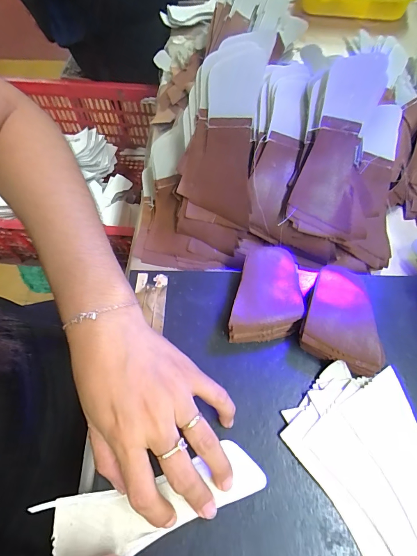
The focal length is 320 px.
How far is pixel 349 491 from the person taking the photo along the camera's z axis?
228 millimetres

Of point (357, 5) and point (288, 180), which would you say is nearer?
point (288, 180)

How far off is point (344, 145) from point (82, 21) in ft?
2.08

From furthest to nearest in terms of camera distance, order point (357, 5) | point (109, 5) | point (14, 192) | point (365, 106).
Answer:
point (109, 5)
point (357, 5)
point (365, 106)
point (14, 192)

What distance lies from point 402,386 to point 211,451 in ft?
0.55

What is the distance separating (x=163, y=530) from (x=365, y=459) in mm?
152

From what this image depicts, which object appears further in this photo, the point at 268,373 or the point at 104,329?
the point at 268,373

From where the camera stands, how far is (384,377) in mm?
263

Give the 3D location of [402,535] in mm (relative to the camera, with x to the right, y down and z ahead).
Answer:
(130, 173, 213)

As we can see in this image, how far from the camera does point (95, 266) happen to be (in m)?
0.23

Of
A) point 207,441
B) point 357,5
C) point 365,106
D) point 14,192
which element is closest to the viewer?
point 207,441

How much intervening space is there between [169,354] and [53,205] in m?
0.14

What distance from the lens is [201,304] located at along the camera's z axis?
30.0 centimetres

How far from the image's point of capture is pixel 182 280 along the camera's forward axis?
30.9cm

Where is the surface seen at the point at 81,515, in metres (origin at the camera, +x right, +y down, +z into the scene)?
(-0.090, 0.168, 0.225)

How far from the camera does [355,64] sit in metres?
0.27

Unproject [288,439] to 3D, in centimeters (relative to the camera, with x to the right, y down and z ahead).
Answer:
(6.1, 12.4, 24.4)

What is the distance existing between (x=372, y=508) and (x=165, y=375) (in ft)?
0.57

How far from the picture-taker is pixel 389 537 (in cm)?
21.4

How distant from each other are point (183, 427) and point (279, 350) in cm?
10.8

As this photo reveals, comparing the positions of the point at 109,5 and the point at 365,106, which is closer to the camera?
the point at 365,106

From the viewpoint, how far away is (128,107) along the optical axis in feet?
2.57

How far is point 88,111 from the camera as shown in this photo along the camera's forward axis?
0.81 meters
